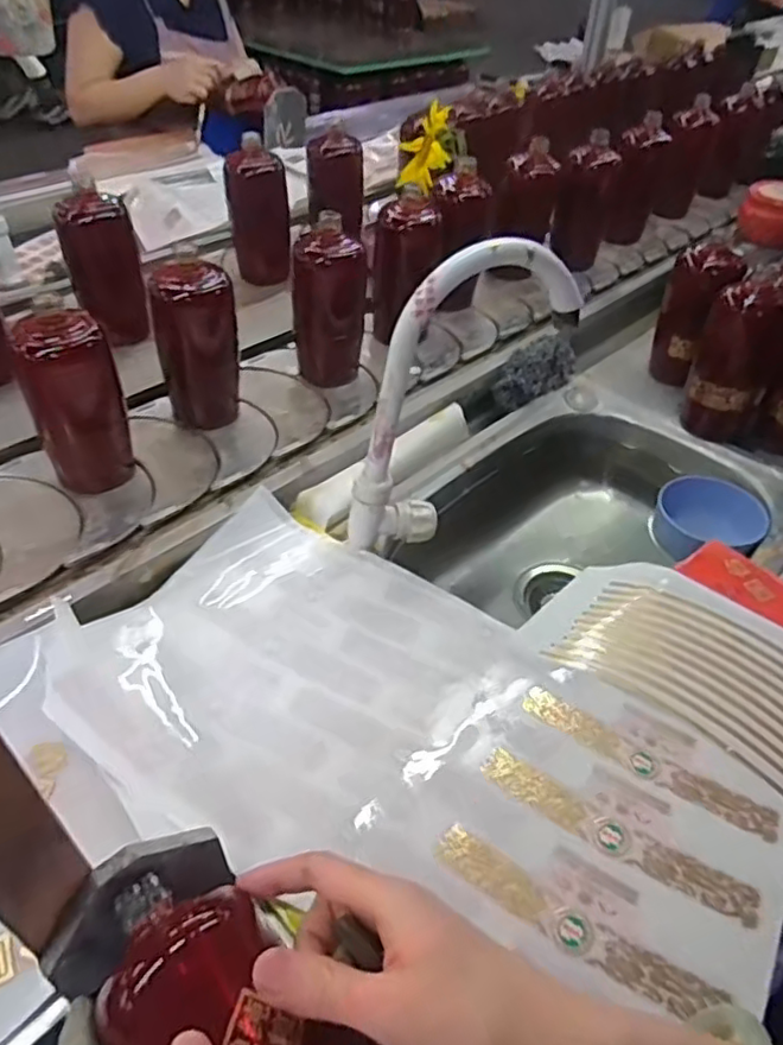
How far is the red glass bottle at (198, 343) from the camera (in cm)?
73.6
